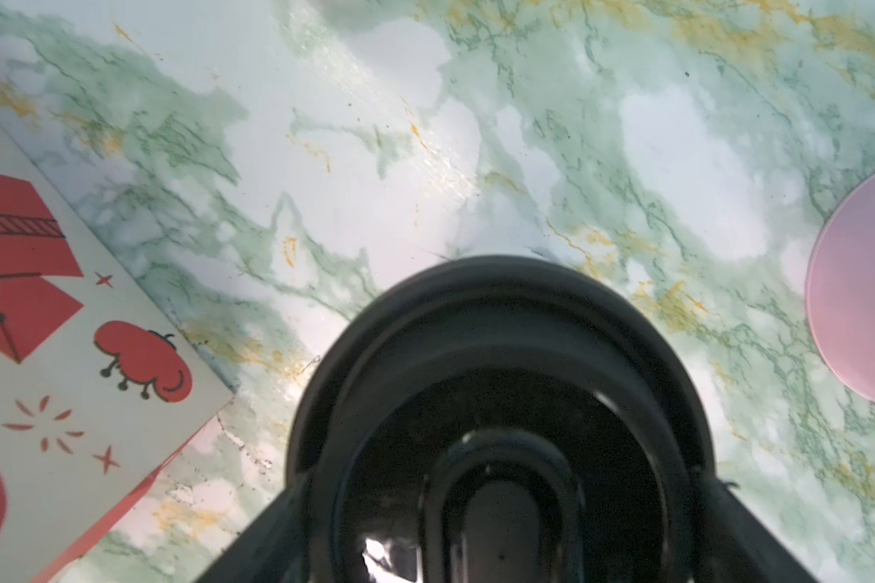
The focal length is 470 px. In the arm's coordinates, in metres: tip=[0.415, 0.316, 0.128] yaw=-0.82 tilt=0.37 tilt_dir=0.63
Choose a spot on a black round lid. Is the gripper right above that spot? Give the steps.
Black round lid: pixel (503, 446)
Spot straight below the gripper: (492, 502)
Gap right in the image ≈ 0.002 m
Gap up in the image ≈ 0.020 m
Image right, in the arm's axes = (cos(yaw), sin(yaw)) = (cos(-0.82), sin(-0.82)) = (0.682, -0.731)
Image up, in the arm's axes = (-sin(yaw), cos(yaw)) = (0.731, 0.682)
Move = gap right * image right + gap up * image up = 0.002 * (0.682, -0.731) + 0.020 * (0.731, 0.682) = (0.016, 0.012) m
Target = tip + move = (0.415, 0.316) + (0.016, 0.012) = (0.431, 0.328) m
Distance to move = sqrt(0.016^2 + 0.012^2) = 0.02000 m
Lined up (within 0.02 m)? 0.02000 >= 0.02, so no
